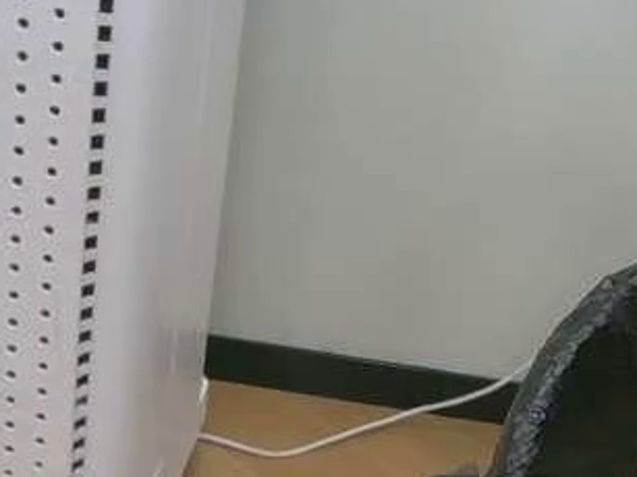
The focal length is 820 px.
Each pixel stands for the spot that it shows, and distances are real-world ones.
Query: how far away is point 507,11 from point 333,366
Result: 47.1 centimeters
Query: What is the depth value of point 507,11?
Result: 91.2 centimeters
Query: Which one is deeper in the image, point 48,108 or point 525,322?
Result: Point 525,322
